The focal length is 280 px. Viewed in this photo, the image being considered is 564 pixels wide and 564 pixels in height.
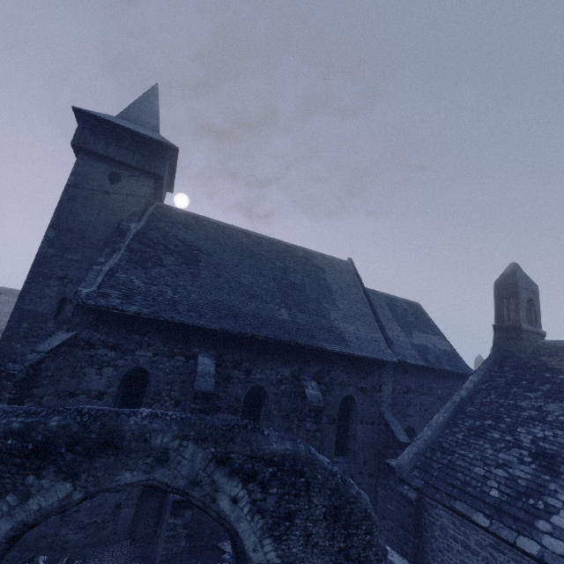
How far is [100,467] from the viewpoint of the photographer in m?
5.38

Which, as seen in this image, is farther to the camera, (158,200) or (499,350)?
(158,200)

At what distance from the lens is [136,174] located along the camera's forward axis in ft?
43.2

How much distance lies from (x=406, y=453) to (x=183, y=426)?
31.4 feet

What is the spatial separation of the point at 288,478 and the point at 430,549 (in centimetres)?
708

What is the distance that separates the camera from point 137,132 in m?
13.0

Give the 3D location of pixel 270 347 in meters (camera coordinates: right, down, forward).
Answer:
(-0.45, 2.68, 11.53)

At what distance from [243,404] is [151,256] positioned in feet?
23.4

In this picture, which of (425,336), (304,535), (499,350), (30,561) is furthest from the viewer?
(425,336)

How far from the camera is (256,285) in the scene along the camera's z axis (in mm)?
13398

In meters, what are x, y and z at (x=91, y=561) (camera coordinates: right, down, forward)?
(-5.20, 7.62, 7.68)

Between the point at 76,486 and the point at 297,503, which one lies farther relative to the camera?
the point at 297,503

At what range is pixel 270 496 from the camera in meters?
6.20

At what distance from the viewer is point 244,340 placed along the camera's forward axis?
11164 mm

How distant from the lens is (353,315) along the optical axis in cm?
1488

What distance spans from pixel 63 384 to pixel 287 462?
7263 millimetres

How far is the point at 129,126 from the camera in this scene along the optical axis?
43.4 feet

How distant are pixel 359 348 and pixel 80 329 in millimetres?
10990

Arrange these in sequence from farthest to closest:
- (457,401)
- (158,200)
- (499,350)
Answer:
(158,200) > (499,350) > (457,401)

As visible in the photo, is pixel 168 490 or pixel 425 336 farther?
pixel 425 336

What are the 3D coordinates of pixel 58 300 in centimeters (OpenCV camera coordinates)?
(-874, 74, 1103)

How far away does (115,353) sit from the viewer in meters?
9.39

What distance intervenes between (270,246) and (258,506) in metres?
12.5
